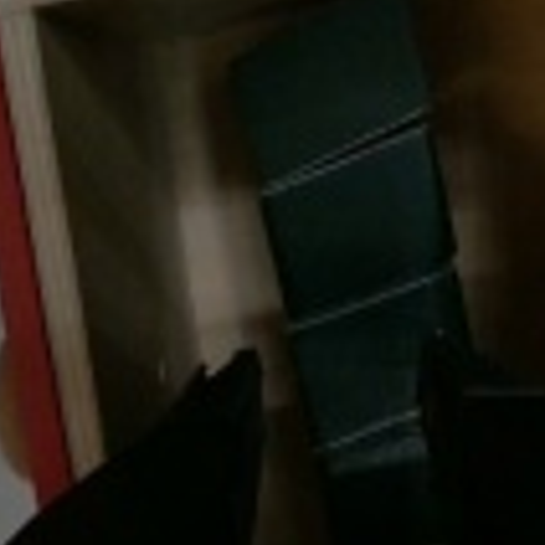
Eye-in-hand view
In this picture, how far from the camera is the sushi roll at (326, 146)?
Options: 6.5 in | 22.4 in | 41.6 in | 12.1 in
6.5 in

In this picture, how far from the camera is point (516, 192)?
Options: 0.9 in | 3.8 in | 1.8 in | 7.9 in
7.9 in

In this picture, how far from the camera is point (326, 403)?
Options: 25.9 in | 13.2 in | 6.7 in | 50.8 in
6.7 in

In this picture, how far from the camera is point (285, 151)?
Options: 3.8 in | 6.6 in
6.6 in

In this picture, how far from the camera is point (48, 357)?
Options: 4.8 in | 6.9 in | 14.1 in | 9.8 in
4.8 in

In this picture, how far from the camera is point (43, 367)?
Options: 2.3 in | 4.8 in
4.8 in

